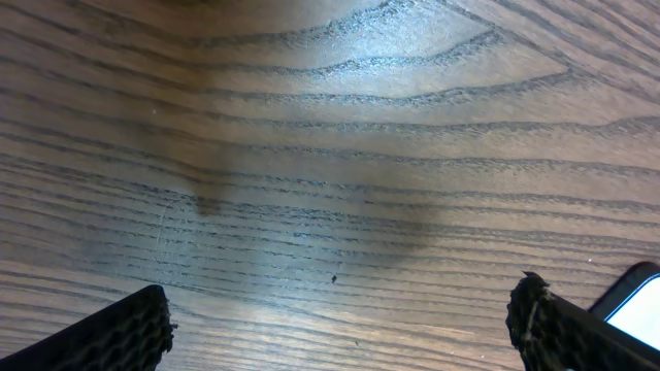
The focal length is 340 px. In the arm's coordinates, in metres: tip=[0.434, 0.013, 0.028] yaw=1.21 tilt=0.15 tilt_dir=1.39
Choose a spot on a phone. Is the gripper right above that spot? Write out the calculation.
Phone: at (626, 307)
Going straight down, the gripper lands at: (315, 238)
Gap right in the picture ≈ 0.149 m
Gap up in the picture ≈ -0.049 m
Picture right, in the arm's axes = (cos(yaw), sin(yaw)) = (cos(1.21), sin(1.21)) = (0.353, 0.936)
Picture up, in the arm's axes = (-sin(yaw), cos(yaw)) = (-0.936, 0.353)
Move = gap right × picture right + gap up × picture up = 0.149 × (0.353, 0.936) + (-0.049) × (-0.936, 0.353) = (0.098, 0.122) m
Goal = tip + move = (0.434, 0.013) + (0.098, 0.122) = (0.532, 0.135) m
Distance to move = √(0.098² + 0.122²) = 0.156 m
Lined up (within 0.02 m)? 0.156 ≥ 0.02, so no
